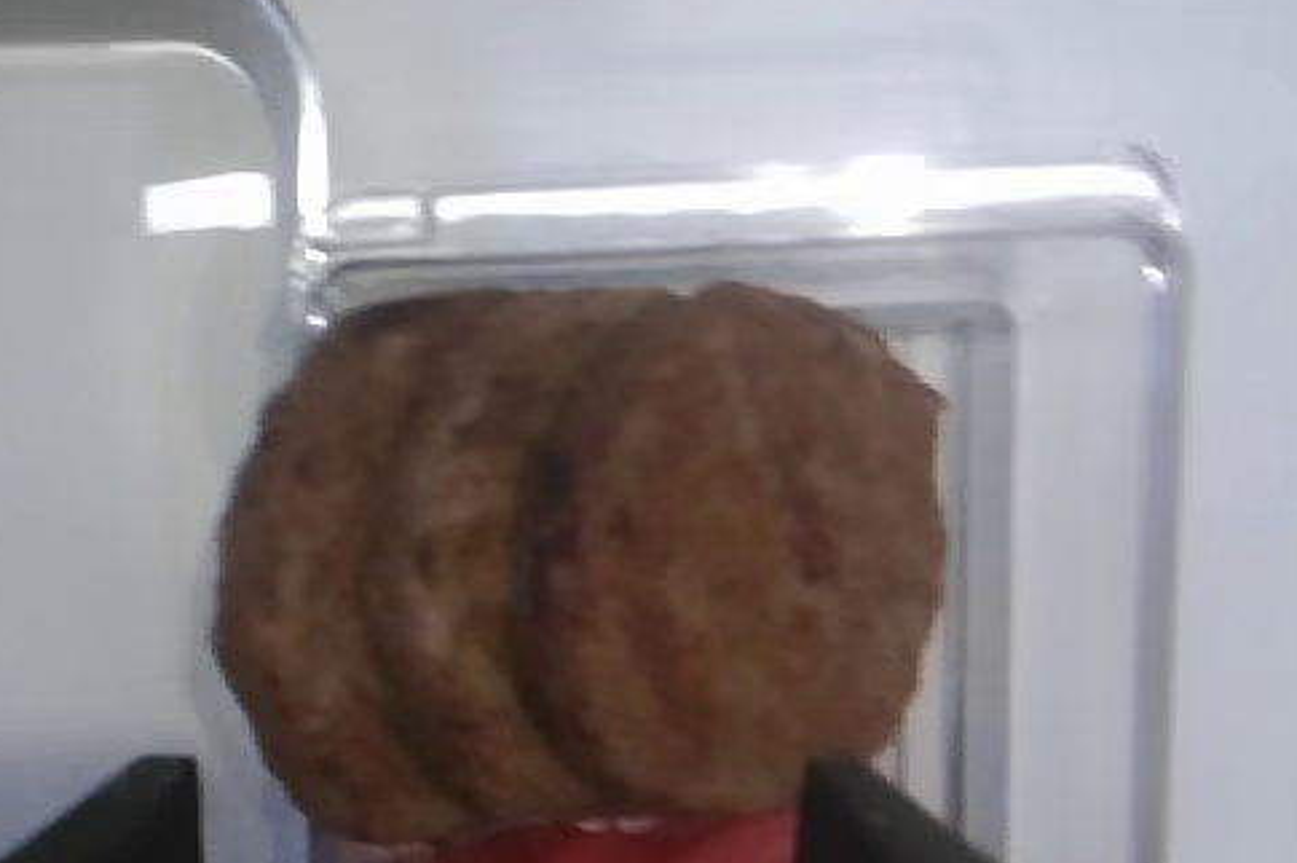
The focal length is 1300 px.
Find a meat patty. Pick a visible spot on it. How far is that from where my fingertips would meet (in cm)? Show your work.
Where the fingertips would meet: pixel (498, 855), depth ≈ 12.2 cm
Meat patty: pixel (290, 641), depth ≈ 18.3 cm
Ahead = object depth - fingertip depth = 18.3 - 12.2 = 6.1 cm
Right of the fingertips ≈ -2.9 cm
Down from the fingertips ≈ -1.7 cm
Distance = √(ahead² + right² + down²) = √(6.1² + (-2.9)² + (-1.7)²) = 7.0 cm
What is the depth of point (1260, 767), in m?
0.253
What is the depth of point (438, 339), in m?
0.191
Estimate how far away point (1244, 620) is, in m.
0.250
